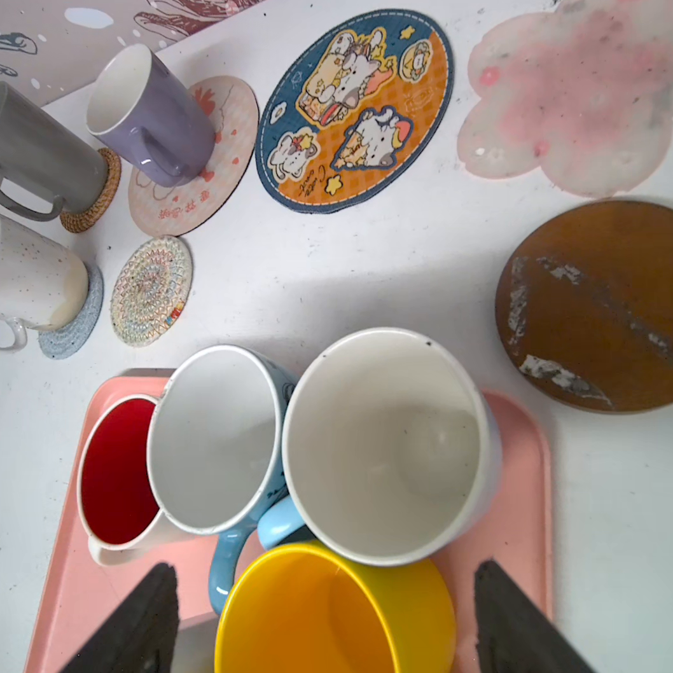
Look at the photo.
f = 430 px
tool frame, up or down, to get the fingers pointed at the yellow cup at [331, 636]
Move down.
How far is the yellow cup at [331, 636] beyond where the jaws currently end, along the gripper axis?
0.083 m or so.
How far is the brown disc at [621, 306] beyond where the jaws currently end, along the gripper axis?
0.144 m or so.
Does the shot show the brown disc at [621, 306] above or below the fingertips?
In the shot, the brown disc at [621, 306] is above the fingertips.
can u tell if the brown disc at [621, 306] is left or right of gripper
Hmm, right.
